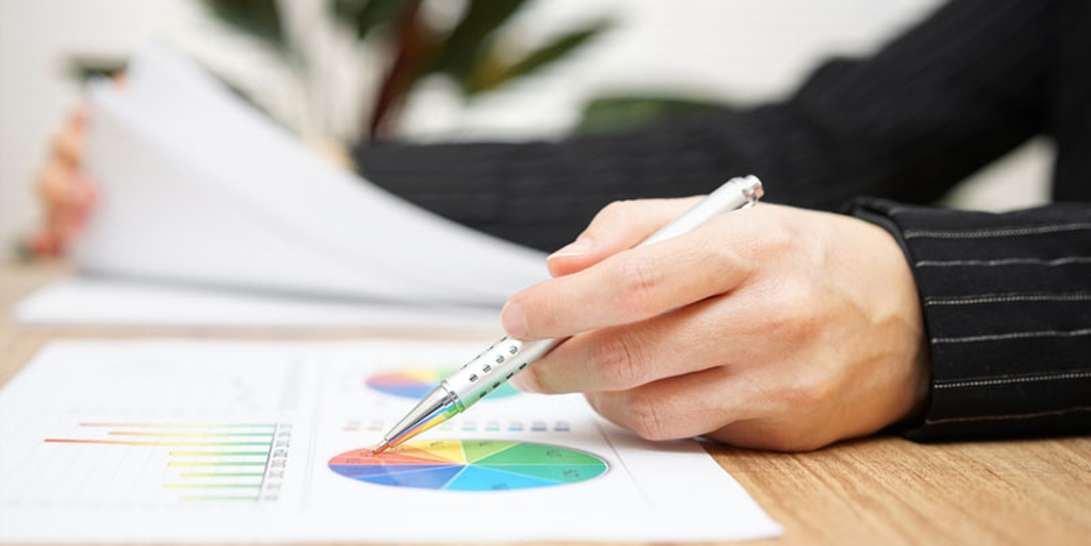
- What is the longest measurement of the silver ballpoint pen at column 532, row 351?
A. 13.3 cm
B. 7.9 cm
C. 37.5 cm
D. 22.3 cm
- A
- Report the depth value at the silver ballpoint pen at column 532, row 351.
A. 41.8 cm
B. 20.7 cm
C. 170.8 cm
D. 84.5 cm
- A
